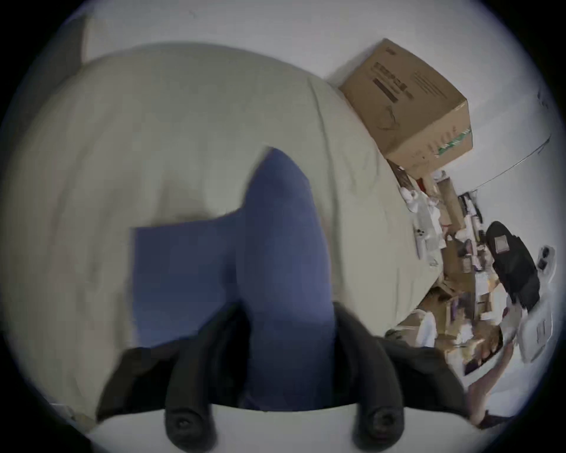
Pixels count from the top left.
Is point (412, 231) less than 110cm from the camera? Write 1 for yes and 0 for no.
1
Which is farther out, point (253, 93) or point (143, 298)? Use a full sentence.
Of point (253, 93) and point (143, 298), the one sitting further away is point (253, 93).
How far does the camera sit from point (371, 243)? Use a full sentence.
Relative to the camera, point (371, 243) sits at a depth of 34.5cm.
